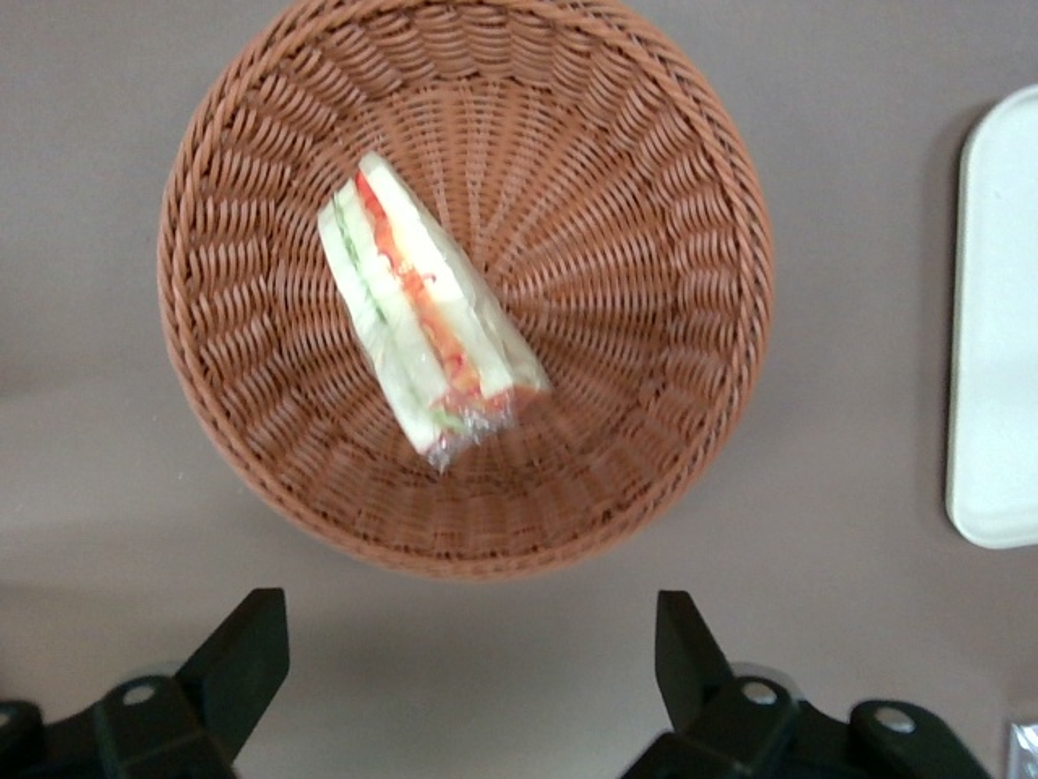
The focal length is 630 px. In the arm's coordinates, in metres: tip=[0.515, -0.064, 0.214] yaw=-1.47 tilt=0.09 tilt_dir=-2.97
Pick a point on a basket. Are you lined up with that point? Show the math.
Basket: at (649, 244)
Spot straight below the gripper: (497, 394)
Error right in the picture: about 0.082 m
Error up in the picture: about 0.085 m
Picture right, in the arm's axes = (cos(yaw), sin(yaw)) = (cos(-1.47), sin(-1.47)) = (0.101, -0.995)
Picture up, in the arm's axes = (-sin(yaw), cos(yaw)) = (0.995, 0.101)
Move = error right * picture right + error up * picture up = 0.082 * (0.101, -0.995) + 0.085 * (0.995, 0.101) = (0.093, -0.073) m
Goal = tip + move = (0.515, -0.064) + (0.093, -0.073) = (0.608, -0.137) m
Length of the move = sqrt(0.093^2 + (-0.073)^2) = 0.118 m
Lined up (within 0.02 m)? 0.118 >= 0.02, so no
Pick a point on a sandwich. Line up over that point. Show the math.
Sandwich: at (427, 317)
Spot straight below the gripper: (497, 394)
Error right in the picture: about -0.024 m
Error up in the picture: about 0.060 m
Picture right, in the arm's axes = (cos(yaw), sin(yaw)) = (cos(-1.47), sin(-1.47)) = (0.101, -0.995)
Picture up, in the arm's axes = (-sin(yaw), cos(yaw)) = (0.995, 0.101)
Move = error right * picture right + error up * picture up = -0.024 * (0.101, -0.995) + 0.060 * (0.995, 0.101) = (0.057, 0.030) m
Goal = tip + move = (0.515, -0.064) + (0.057, 0.030) = (0.572, -0.034) m
Length of the move = sqrt(0.057^2 + 0.030^2) = 0.064 m
Lined up to begin with (within 0.02 m)? 0.064 >= 0.02, so no
